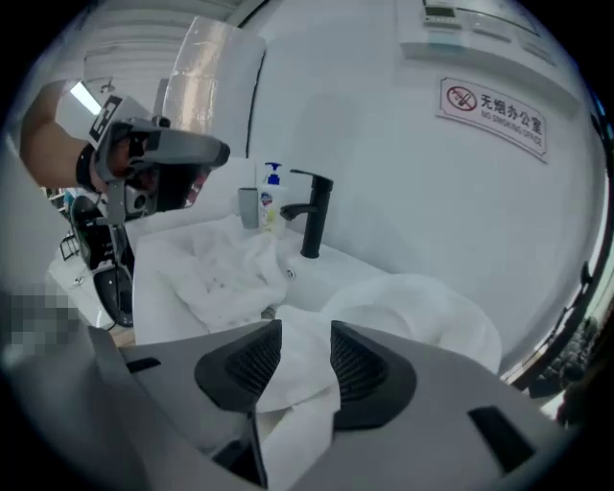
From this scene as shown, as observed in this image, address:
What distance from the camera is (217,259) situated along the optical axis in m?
0.300

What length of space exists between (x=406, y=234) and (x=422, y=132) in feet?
0.725

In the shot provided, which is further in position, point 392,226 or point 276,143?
point 276,143

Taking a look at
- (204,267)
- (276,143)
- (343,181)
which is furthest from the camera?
(276,143)

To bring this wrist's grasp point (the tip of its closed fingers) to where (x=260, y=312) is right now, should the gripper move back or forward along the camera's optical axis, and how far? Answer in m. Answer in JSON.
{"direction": "forward", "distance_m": 0.175}

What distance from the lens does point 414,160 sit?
0.753 ft

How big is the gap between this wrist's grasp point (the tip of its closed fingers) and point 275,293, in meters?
0.219

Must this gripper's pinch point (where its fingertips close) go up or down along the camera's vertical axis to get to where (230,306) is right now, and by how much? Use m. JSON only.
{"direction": "down", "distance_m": 0.062}

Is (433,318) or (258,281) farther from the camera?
(258,281)

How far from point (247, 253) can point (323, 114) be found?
42.8 cm

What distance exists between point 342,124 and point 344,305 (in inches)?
16.64

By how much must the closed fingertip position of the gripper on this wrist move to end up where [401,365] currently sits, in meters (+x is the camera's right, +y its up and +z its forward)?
(0.048, 0.002, -0.060)

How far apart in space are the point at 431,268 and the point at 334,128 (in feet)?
1.362

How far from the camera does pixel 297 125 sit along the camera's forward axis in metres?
0.376

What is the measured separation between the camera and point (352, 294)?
246 millimetres

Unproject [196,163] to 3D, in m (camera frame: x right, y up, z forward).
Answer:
(-0.098, 0.075, 0.097)

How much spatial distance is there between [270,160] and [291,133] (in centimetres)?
13.2

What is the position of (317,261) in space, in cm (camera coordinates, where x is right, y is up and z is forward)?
(2.0, -3.0, 33.0)

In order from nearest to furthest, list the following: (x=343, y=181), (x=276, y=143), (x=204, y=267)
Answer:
(x=204, y=267)
(x=343, y=181)
(x=276, y=143)

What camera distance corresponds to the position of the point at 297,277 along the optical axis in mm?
314

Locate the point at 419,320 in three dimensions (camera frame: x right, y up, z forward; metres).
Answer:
(0.197, -0.129, 0.203)

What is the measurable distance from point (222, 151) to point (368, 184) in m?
0.303

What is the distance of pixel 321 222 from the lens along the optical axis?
30.8 centimetres

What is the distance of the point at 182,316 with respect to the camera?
0.186 m

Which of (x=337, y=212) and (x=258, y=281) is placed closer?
(x=258, y=281)

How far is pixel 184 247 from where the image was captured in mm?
303

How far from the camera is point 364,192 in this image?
318mm
